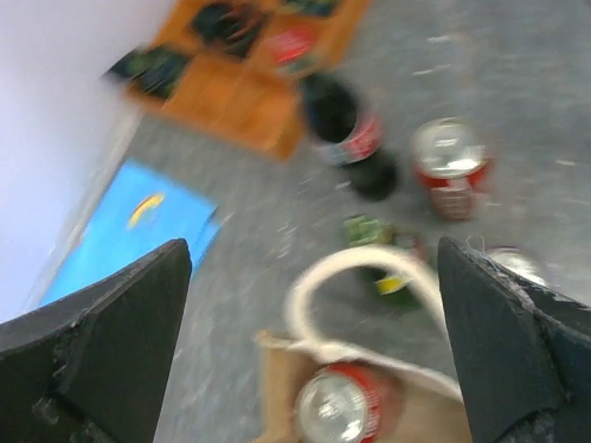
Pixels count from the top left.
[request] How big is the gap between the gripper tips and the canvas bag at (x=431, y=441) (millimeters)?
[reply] around 346 mm
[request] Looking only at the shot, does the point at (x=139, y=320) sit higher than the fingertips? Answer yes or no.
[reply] no
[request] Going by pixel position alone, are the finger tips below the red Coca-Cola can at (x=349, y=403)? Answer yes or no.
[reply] no
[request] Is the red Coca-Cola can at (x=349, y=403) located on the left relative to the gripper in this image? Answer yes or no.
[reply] no
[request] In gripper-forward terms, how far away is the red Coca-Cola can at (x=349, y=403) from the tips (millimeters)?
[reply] around 11 mm
